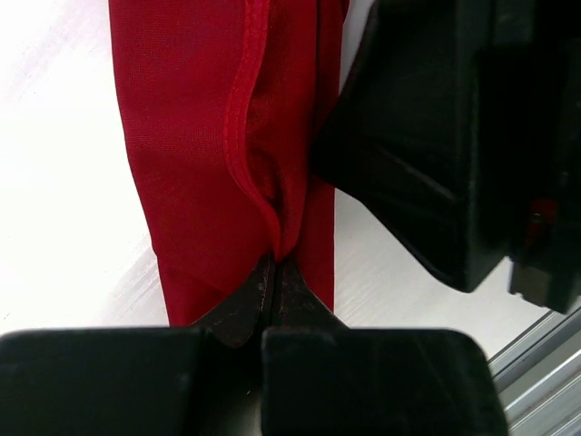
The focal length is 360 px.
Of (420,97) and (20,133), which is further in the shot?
(20,133)

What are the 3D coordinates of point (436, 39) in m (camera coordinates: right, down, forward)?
(0.029, -0.037, 0.071)

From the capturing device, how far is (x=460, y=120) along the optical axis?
0.199 ft

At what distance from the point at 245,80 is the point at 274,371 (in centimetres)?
10.9

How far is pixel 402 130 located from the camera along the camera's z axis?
3.50 inches

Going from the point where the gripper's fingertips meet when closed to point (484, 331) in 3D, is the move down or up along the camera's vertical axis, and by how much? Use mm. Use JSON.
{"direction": "down", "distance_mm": 46}

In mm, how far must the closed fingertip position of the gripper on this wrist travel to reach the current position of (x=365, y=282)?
56

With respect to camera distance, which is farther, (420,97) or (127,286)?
(127,286)

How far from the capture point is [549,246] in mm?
60

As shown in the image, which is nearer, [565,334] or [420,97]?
[420,97]

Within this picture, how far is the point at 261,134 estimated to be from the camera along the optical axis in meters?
0.12

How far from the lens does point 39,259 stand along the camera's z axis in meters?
0.16

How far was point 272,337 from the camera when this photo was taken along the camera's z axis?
3.3cm

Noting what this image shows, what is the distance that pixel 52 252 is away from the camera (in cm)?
15.9

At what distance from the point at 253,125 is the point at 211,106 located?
17 millimetres

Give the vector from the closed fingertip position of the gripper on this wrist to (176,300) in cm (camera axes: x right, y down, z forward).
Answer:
(-4.8, 2.0, 1.5)

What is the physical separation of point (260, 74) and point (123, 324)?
0.446ft

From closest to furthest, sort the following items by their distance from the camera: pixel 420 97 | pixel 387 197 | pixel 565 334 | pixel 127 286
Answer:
pixel 420 97
pixel 387 197
pixel 127 286
pixel 565 334

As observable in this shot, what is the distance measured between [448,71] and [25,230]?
174mm

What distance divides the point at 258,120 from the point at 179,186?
0.137 ft

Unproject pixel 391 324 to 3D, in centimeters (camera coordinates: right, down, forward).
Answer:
(5.4, 5.6, 19.4)

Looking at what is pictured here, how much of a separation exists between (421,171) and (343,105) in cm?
3.3

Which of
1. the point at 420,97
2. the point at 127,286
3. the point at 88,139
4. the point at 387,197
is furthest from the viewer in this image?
the point at 127,286

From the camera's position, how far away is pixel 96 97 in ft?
0.46

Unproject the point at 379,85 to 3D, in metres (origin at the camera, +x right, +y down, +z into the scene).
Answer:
(0.022, -0.035, 0.090)

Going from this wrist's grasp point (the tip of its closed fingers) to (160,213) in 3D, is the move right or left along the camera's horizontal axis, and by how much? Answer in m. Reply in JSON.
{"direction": "left", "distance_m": 0.049}

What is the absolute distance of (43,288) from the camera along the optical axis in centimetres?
16.4
